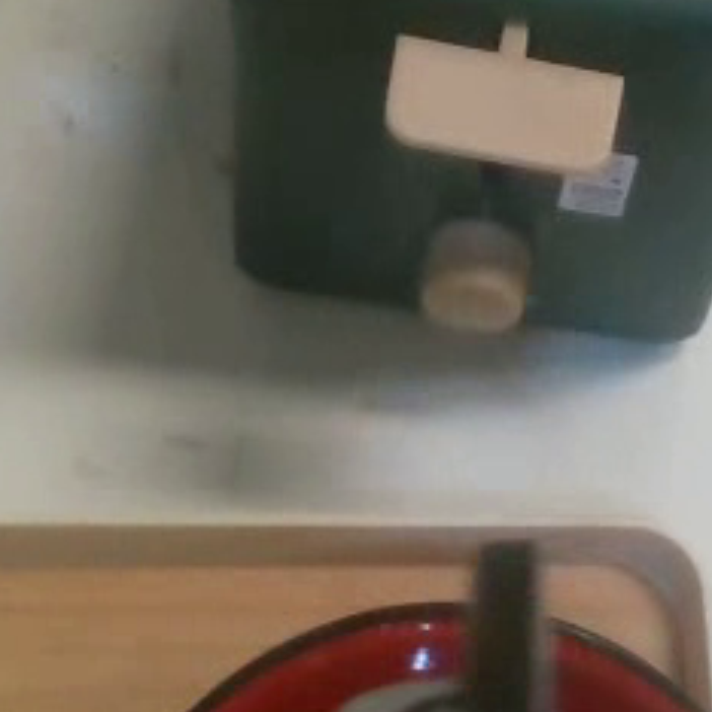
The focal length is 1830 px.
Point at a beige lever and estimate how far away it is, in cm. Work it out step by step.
Pixel: (509, 111)
Edge pixels: (394, 73), (618, 116)
Size in the image = √((618 − 394)² + (116 − 73)²) = 228 px
Actual size ≈ 4.9 cm
Depth = focal length × actual size / size in the image = 1830 × 4.9 / 228 = 39.3 cm
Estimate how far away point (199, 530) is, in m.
0.471
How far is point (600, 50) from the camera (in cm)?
40.6
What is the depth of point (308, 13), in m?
0.403
